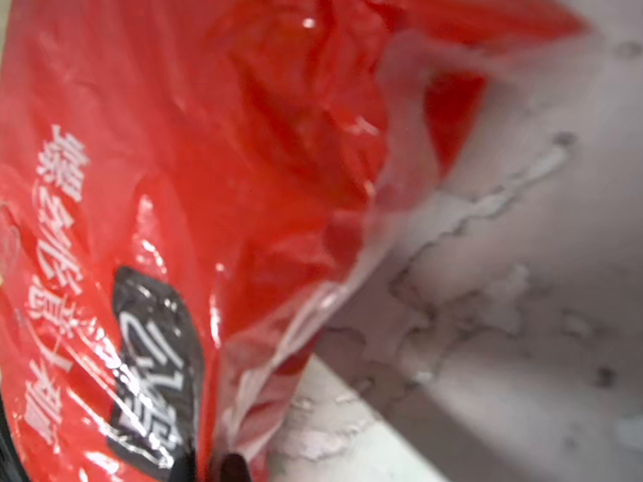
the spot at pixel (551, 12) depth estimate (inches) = 3.2
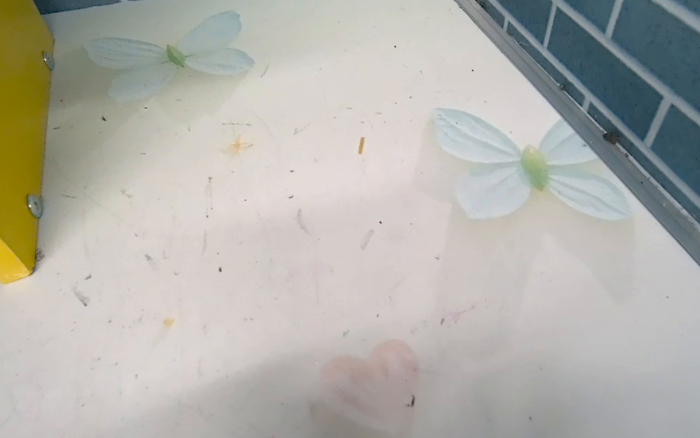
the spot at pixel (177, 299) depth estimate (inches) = 8.0
